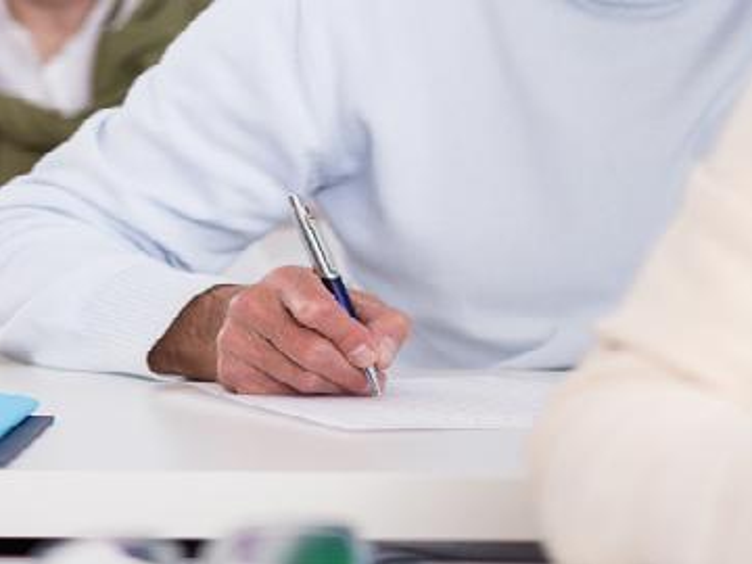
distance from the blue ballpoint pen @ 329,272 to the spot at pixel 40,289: 0.30 meters
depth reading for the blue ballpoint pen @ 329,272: 1.93 meters
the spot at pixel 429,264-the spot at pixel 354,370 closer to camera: the spot at pixel 354,370
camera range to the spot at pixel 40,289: 2.15 meters
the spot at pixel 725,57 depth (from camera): 2.19 meters
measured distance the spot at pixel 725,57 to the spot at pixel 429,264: 0.25 meters
